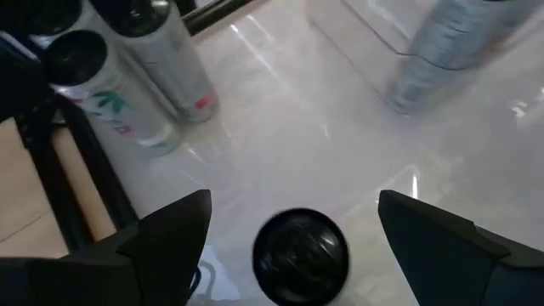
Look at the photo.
Centering the tool tip on the can near (89, 76) calls for a sideways translation of 5.8 inches left.
From the lens, the can near (89, 76) is about 8.0 inches away.
For the fingers to point right at the can near (89, 76), the wrist-cam view says move up.
